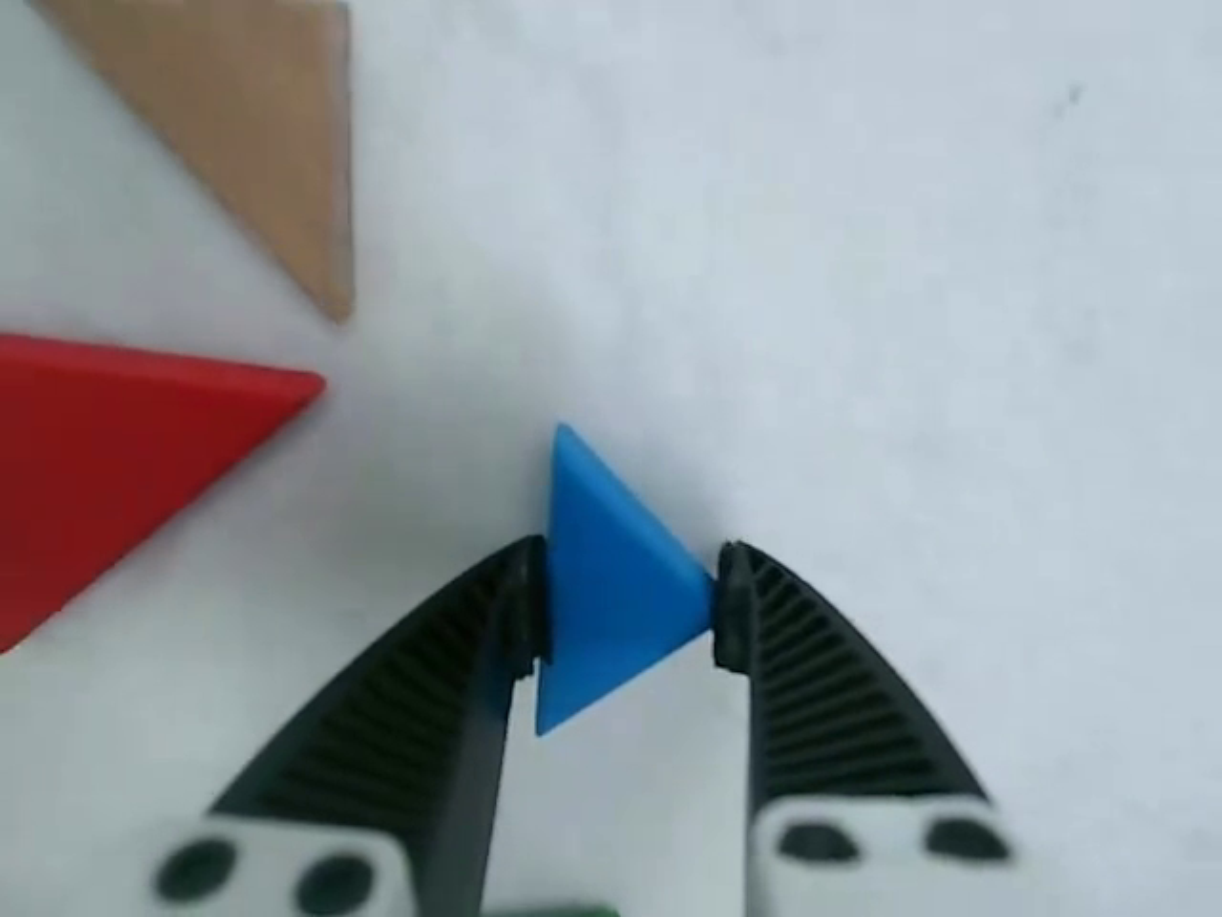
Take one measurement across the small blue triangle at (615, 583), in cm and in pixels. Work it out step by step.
Physical span ≈ 2.3 cm
Edge pixels: (546, 579), (713, 589)
Apparent span = sqrt((713 - 546)^2 + (589 - 579)^2) = 167 px
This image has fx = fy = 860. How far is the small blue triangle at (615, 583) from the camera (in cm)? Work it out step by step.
Distance from the camera = focal length * physical span / apparent span = 860 * 2.3 / 167 = 11.8 cm
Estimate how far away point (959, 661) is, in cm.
12.4
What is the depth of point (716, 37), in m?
0.091
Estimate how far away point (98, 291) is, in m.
0.108
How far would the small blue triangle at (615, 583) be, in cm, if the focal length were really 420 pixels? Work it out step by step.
Distance from the camera = focal length * physical span / apparent span = 420 * 2.3 / 167 = 5.8 cm
